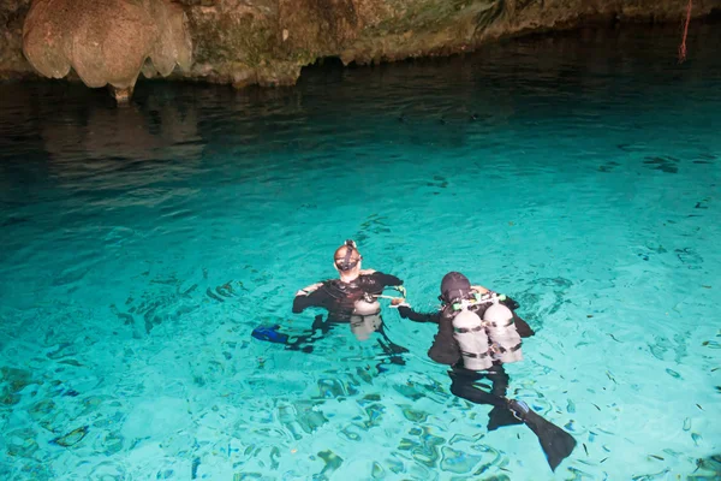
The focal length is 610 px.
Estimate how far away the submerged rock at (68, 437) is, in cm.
485.9
